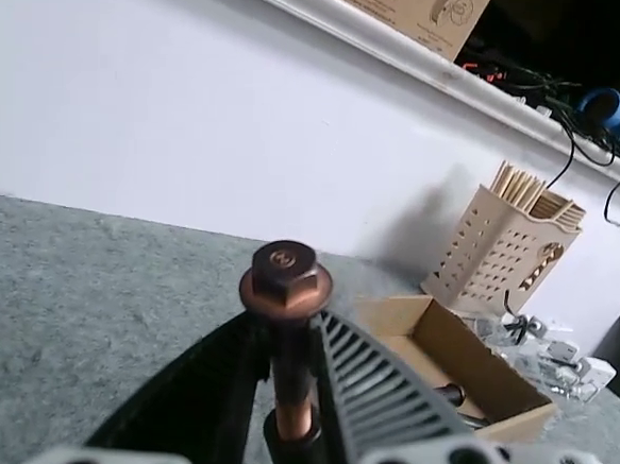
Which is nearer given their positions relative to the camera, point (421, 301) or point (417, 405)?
point (417, 405)

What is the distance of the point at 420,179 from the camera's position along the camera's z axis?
0.633m

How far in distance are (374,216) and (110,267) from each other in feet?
1.281

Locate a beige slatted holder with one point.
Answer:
(508, 242)

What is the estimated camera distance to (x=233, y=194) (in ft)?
1.716

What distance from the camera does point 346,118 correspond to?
0.540 meters

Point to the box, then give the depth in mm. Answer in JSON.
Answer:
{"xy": [405, 315], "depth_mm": 435}

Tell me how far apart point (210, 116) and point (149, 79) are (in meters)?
0.066

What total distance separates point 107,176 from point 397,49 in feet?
1.049

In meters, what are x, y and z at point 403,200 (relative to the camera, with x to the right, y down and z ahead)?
(0.124, -0.042, 0.639)

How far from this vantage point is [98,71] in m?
0.405

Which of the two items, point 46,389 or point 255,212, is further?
point 255,212

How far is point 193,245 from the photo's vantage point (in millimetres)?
375

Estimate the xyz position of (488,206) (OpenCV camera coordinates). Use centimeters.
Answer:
(21.8, -3.1, 59.0)

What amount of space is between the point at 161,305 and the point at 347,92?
326mm

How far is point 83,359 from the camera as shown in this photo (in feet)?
0.806

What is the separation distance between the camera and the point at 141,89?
42.9 cm

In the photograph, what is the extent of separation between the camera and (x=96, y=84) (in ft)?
1.345

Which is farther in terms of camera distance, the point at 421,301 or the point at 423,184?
the point at 423,184
